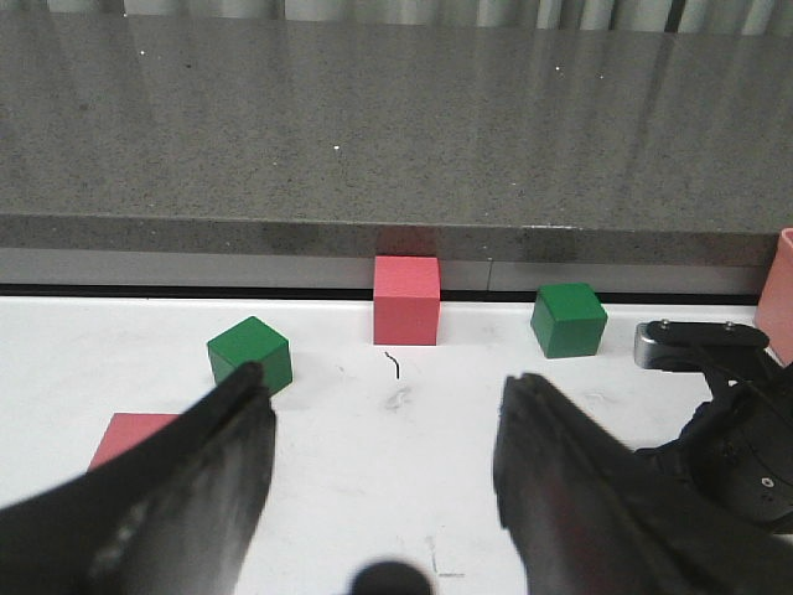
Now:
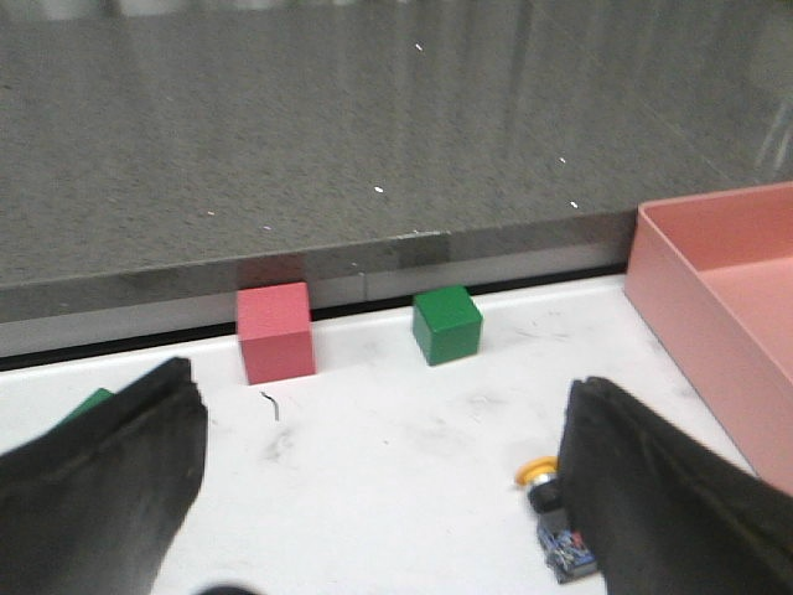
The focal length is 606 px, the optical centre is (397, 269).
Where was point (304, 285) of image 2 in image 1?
[435, 260]
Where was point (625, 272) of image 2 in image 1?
[756, 303]
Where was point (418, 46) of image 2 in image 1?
[557, 67]
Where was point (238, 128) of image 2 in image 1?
[386, 119]
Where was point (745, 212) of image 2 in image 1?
out of view
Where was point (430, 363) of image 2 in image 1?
[547, 355]
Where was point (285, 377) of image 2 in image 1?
[407, 343]
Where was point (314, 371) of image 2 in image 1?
[434, 342]
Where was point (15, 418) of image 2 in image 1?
[169, 338]
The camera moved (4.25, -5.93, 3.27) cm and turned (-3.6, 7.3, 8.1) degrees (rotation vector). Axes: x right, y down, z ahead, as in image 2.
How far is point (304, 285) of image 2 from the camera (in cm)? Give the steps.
Match in image 1: (435, 260)
Lens distortion: small
Corrected for the turn = (435, 260) rotated by (3.6, -7.3, -8.1) degrees = (354, 222)
Shift in y = 222 - 285 = -63 px
Pixels from centre = 222 - 269 = -47 px
Depth = (focal length × move down - pixels from centre × move ahead) / shift = (606 × (-5.93) - (-47) × 3.27) / (-63) = (-3593.58 - (-153.69)) / (-63) = -3439.89 / (-63) = 54.6 cm
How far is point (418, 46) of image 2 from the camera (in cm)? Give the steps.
Match in image 1: (557, 67)
Lens distortion: small
Corrected for the turn = (557, 67) rotated by (3.6, -7.3, -8.1) degrees = (447, 14)
Shift in y = 14 - 46 = -32 px
Pixels from centre = 14 - 269 = -255 px
Depth = (focal length × move down - pixels from centre × move ahead) / shift = (606 × (-5.93) - (-255) × 3.27) / (-32) = (-3593.58 - (-833.85)) / (-32) = -2759.73 / (-32) = 86.2 cm
